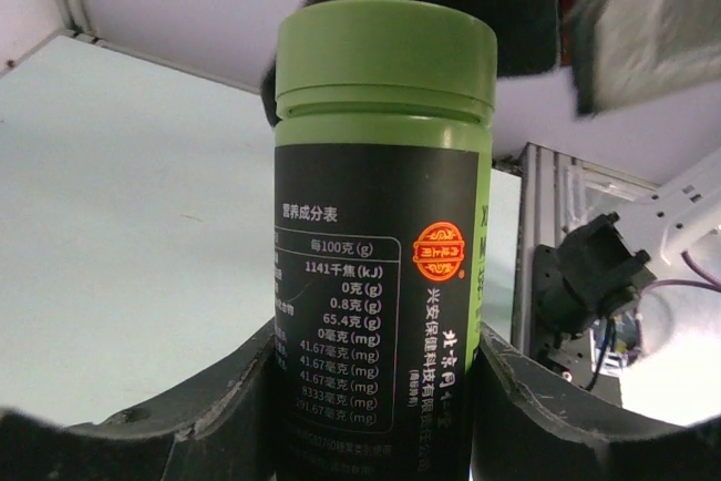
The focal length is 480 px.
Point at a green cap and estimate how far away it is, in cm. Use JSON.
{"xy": [371, 52], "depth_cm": 8.6}
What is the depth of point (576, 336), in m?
0.54
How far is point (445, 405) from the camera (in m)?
0.10
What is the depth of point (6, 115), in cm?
57.6
